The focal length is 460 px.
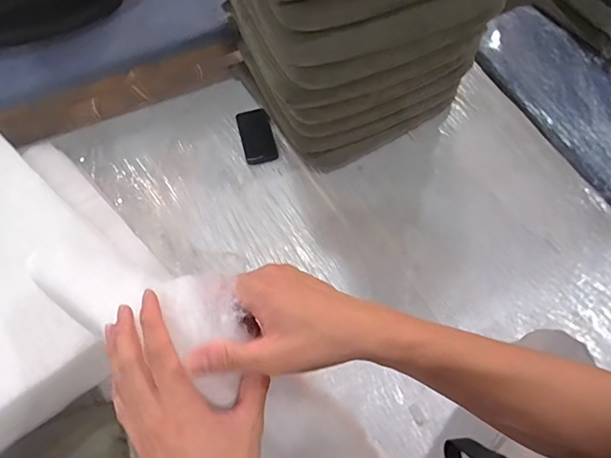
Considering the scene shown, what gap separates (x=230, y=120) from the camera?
1.195 m

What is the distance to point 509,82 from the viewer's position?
1204 mm

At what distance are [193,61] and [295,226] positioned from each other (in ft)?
4.318

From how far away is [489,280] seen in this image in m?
0.972

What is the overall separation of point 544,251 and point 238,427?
2.838 feet

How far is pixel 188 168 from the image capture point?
44.39 inches

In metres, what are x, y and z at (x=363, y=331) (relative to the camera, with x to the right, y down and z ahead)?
(0.044, 0.077, 0.344)

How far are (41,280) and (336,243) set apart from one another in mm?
604

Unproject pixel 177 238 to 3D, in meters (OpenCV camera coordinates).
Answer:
(-0.286, 0.021, 1.027)

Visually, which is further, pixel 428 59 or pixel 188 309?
pixel 428 59

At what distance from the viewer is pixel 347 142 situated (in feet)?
3.564

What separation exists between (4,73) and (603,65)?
1544mm

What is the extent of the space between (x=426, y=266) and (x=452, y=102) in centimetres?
47.4

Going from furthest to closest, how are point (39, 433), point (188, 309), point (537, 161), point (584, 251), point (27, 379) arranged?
1. point (537, 161)
2. point (584, 251)
3. point (39, 433)
4. point (27, 379)
5. point (188, 309)

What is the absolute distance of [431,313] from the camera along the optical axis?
950mm

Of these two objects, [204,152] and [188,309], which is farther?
[204,152]

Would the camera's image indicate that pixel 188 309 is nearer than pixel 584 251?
Yes

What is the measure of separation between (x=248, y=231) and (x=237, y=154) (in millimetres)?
222

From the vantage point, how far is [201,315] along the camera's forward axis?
0.350m

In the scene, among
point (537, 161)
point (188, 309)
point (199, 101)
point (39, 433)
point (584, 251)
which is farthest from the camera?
point (199, 101)

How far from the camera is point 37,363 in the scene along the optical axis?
722mm

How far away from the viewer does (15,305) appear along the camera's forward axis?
2.521 ft

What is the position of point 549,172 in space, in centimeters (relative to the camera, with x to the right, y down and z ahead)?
(57.5, -13.3, 108.3)
